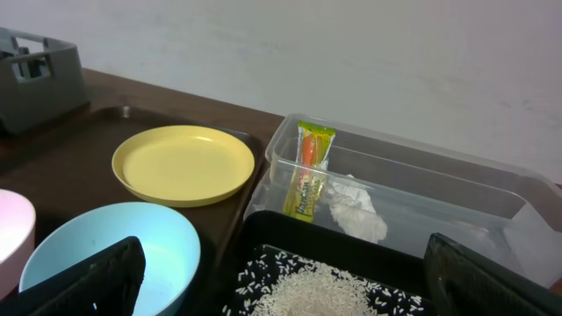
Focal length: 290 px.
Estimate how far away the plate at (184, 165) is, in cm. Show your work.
Actual size: about 17.9 cm
Edge pixels: (112, 166), (253, 166)
Size in the image = 253 - 112 = 141 px
Distance from the camera = focal length * actual size / size in the image = 290 * 17.9 / 141 = 36.8 cm
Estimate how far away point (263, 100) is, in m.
0.610
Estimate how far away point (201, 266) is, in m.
0.270
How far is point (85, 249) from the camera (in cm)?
23.7
